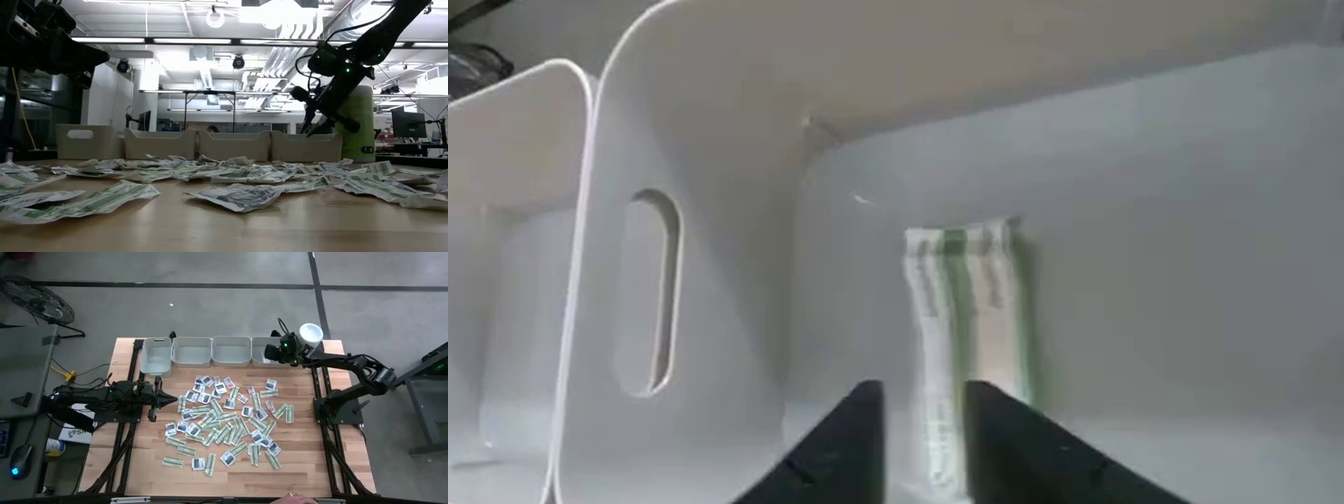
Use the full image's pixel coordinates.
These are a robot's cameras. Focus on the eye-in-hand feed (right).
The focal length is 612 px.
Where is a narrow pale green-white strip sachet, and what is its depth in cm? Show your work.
Location: (966, 344)
Edge pixels: (915, 365), (1031, 363)
Size in pixels = sqrt((1031 - 915)**2 + (365 - 363)**2) = 116 px
Physical size ~ 3.6 cm
Distance from the camera = focal length * physical size / size in pixels = 612 * 3.6 / 116 = 19.0 cm
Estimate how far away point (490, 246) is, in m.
0.302
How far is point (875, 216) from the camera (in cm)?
20.4
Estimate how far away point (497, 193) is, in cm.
25.9
